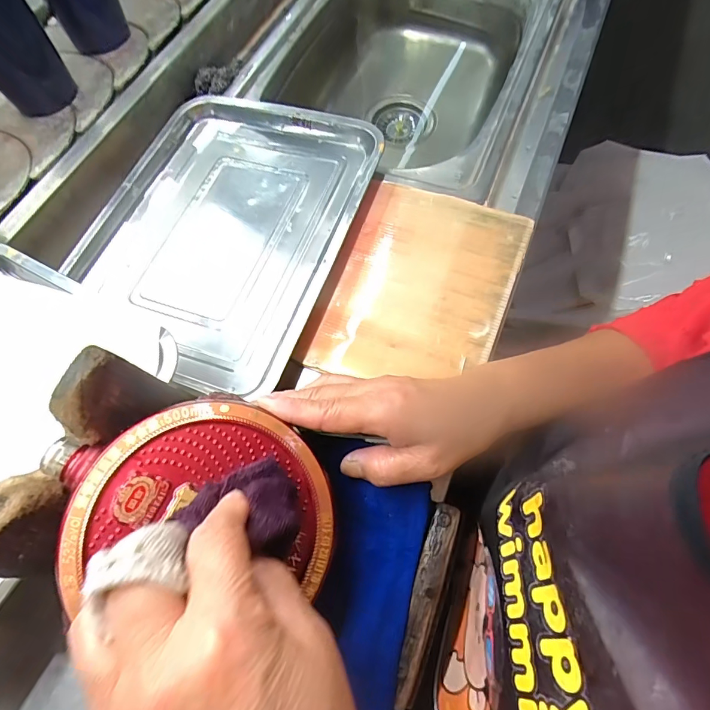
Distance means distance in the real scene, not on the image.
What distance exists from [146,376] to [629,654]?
0.864 ft

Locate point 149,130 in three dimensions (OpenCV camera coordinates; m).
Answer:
(-0.256, -0.281, 0.519)

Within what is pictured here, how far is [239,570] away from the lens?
152 millimetres

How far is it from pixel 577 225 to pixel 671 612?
104.2 cm

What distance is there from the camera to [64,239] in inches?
17.67

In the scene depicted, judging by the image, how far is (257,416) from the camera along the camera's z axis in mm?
237

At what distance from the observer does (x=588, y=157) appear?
975 millimetres

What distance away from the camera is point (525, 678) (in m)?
0.186

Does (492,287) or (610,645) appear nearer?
(610,645)

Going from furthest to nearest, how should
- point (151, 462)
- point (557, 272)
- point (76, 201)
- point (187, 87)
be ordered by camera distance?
point (557, 272) → point (187, 87) → point (76, 201) → point (151, 462)

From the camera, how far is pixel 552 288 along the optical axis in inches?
40.87

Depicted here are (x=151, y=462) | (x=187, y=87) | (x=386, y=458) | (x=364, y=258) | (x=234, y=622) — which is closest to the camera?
(x=234, y=622)

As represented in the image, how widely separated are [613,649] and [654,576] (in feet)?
0.108

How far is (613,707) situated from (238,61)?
758 mm

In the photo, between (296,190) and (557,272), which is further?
(557,272)

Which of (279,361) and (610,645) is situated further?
(279,361)

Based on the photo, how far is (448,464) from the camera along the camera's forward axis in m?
0.243

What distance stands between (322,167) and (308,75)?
0.504m

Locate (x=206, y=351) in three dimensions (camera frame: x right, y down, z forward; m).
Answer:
(-0.135, -0.003, 0.376)

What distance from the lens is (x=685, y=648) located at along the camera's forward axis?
4.89 inches

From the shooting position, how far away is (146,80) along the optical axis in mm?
510

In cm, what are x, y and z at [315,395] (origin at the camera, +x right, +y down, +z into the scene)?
(-2.5, 2.5, 26.1)
